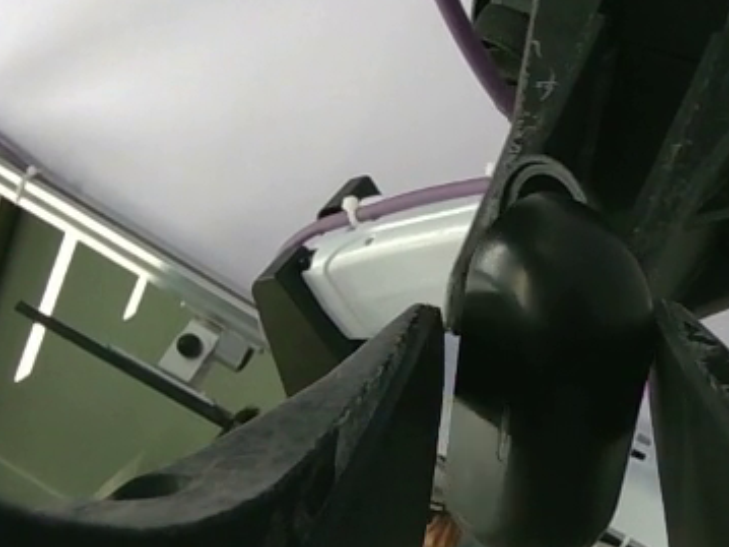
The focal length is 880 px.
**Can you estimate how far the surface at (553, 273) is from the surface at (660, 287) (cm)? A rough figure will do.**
6 cm

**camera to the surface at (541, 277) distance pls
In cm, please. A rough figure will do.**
13 cm

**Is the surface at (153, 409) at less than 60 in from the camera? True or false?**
false

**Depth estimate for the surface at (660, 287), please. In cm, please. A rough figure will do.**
18 cm

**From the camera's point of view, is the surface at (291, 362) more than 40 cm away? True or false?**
true

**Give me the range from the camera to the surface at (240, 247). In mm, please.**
920 mm

